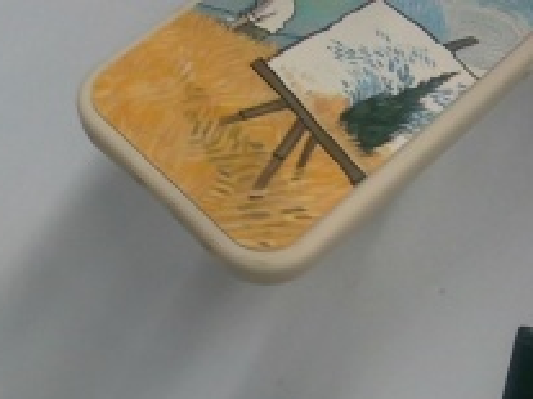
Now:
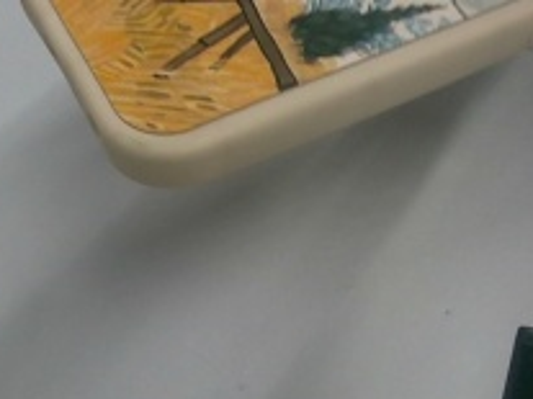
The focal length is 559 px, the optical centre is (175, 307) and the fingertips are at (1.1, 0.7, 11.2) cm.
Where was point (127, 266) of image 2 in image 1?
[159, 290]
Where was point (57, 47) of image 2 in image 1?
[152, 184]
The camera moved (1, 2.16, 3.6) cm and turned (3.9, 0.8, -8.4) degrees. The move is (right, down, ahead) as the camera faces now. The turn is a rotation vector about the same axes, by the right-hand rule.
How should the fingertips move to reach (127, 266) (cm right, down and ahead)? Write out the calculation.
In image 1: (159, 290)
Lens distortion: small
Corrected for the turn = (159, 290) rotated by (-3.9, -0.8, 8.4) degrees = (151, 325)
Disparity in y = 325 - 266 = 59 px
Pixels from centre = 325 - 307 = 18 px
Depth = (focal length * move down - pixels from centre * move ahead) / disparity = (559 * 2.16 - 18 * 3.6) / 59 = (1207.44 - 64.8) / 59 = 1142.64 / 59 = 19.4 cm
Right of the camera = (x - centre x) * depth / focal length = (127 - 175) * 19.4 / 559 = -1.7 cm
Down from the camera = (y - centre y) * depth / focal length = (266 - 307) * 19.4 / 559 = -1.4 cm
From the fingertips = (right, down, depth) - fingertips = (-1.7, -1.4, 19.4) - (1.1, 0.7, 11.2) = (-2.8, -2.1, 8.2) cm
Between the fingers? no
